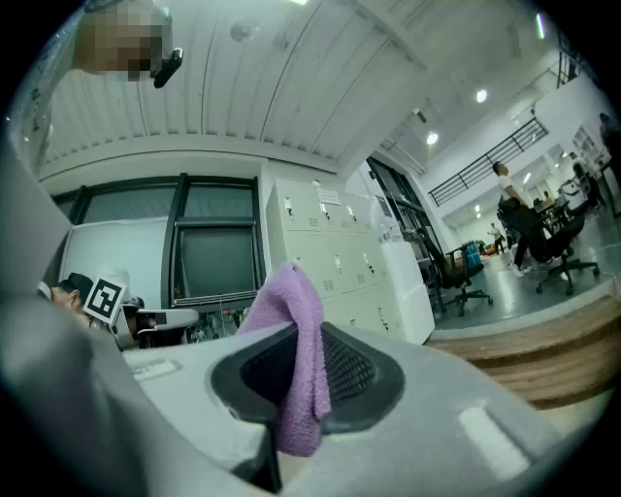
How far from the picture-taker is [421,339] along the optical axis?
3.472 feet

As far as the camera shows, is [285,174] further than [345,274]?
Yes

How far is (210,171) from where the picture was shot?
1577mm

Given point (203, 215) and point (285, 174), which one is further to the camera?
point (285, 174)

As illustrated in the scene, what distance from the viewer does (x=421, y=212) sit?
4.820m

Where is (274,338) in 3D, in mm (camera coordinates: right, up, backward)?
(-23, -54, -79)

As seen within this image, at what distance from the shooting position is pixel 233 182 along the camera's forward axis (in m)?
1.809

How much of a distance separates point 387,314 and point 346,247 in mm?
655

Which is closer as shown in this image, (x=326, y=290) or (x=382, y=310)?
(x=326, y=290)

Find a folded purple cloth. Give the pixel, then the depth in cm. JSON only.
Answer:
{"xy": [297, 359], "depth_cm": 9.0}

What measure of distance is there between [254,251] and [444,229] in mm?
6990

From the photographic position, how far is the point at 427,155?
4.959m

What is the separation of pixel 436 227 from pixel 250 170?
6.457 m

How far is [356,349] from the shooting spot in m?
0.065

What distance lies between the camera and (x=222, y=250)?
1.442m

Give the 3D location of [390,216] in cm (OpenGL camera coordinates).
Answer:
(159.5, 63.2, -273.3)

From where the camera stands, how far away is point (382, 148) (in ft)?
15.221

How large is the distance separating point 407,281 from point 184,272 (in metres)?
2.201
